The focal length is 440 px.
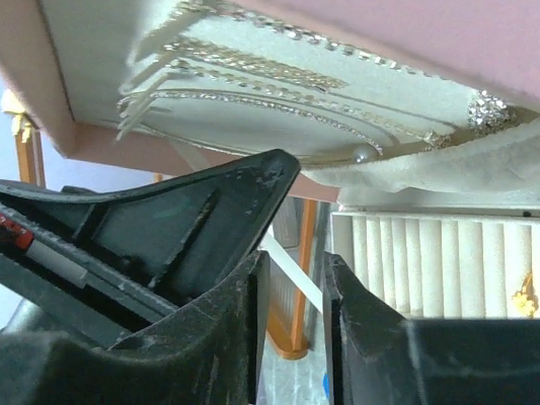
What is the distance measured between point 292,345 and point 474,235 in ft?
1.235

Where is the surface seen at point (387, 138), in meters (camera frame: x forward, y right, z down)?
(0.168, 0.046, -0.025)

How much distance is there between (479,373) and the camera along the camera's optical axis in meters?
0.030

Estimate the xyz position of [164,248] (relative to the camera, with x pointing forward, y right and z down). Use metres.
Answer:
(0.185, -0.043, 0.019)

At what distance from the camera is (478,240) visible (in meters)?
0.201

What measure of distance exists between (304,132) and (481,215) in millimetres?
92

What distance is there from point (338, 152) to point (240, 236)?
64 millimetres

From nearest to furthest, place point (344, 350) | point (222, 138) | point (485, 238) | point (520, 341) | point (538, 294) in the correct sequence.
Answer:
point (520, 341), point (344, 350), point (538, 294), point (485, 238), point (222, 138)

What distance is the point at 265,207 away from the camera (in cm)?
18.7

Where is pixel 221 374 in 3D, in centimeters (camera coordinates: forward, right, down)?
(8.3, -0.9, 3.2)

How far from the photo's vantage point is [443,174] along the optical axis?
0.504 feet

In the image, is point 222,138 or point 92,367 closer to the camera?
point 92,367

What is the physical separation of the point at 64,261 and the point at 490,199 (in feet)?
0.601

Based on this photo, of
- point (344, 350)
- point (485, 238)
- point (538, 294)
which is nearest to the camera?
point (344, 350)

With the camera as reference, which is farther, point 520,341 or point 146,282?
point 146,282

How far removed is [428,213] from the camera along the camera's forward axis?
0.223 meters

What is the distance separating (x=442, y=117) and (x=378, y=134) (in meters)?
0.034

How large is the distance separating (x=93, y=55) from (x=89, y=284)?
0.300 ft

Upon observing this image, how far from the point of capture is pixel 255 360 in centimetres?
12.9

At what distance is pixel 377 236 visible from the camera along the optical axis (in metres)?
0.278

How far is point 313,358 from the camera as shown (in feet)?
1.763

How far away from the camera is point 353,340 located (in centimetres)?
7.2

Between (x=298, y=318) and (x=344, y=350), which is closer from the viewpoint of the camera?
(x=344, y=350)
